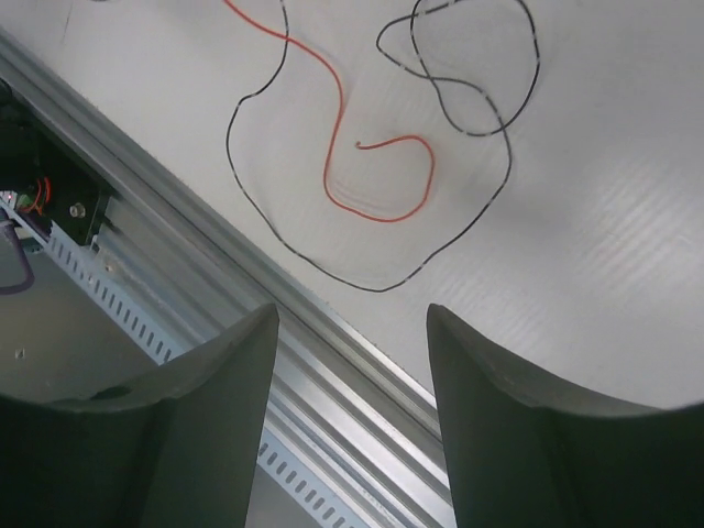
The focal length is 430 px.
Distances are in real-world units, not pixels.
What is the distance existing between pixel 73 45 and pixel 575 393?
0.438 m

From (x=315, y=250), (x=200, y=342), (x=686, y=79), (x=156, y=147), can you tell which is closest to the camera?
(x=686, y=79)

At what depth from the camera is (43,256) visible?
436mm

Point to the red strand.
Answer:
[340, 110]

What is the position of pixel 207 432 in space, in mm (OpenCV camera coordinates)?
(-28, 31, 81)

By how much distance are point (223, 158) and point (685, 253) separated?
296 mm

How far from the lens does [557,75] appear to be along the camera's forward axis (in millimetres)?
228

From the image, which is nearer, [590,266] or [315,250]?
[590,266]

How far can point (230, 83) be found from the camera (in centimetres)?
30.2

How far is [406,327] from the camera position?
29.3 centimetres

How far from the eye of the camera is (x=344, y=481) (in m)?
0.341

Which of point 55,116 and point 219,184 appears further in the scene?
point 55,116

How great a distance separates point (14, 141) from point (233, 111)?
21.3 centimetres

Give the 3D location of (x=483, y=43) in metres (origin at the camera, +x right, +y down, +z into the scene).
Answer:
(0.072, -0.126, 0.238)

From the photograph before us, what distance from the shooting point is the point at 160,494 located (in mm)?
66

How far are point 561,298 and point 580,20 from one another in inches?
5.88

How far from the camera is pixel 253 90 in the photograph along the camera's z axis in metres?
0.296

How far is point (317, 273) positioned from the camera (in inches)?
12.19
